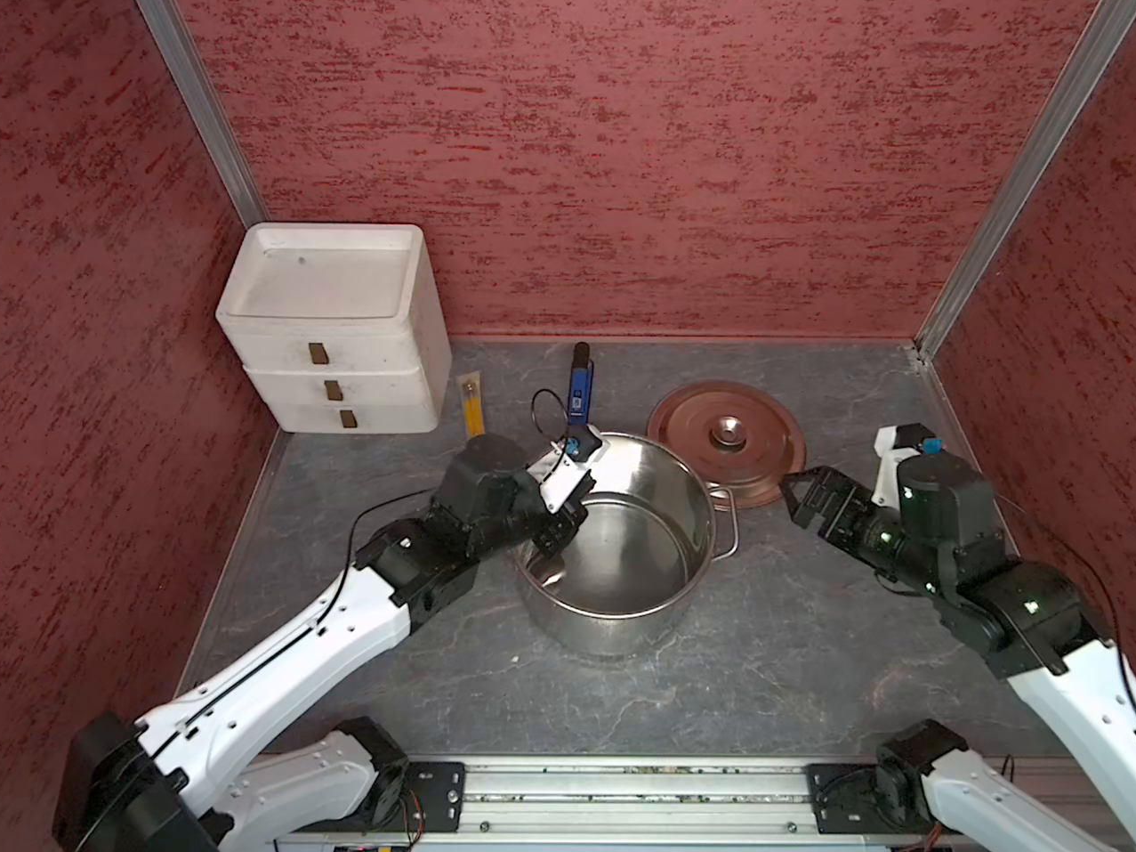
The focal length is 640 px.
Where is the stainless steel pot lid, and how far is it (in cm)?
(744, 437), 106.9 cm
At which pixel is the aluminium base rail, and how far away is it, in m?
(509, 801), 0.767 m
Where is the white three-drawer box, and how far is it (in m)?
(334, 327), 0.914 m
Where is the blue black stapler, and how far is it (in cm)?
(583, 367), 113.6 cm
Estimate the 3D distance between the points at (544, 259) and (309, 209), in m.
0.39
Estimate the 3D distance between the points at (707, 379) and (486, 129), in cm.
56.5
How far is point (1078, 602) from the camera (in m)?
0.48
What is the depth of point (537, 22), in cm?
82.6
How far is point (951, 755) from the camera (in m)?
0.65
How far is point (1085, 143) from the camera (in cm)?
88.7
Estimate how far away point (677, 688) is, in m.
0.84
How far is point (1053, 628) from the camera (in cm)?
46.5
